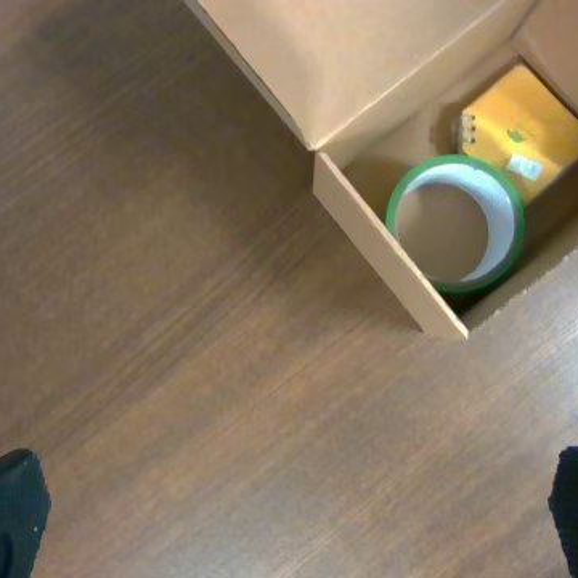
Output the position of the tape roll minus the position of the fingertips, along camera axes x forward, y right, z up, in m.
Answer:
(0.253, 0.101, 0.113)
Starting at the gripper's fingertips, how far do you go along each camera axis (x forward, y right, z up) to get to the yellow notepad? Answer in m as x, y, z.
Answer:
(0.267, 0.151, 0.145)
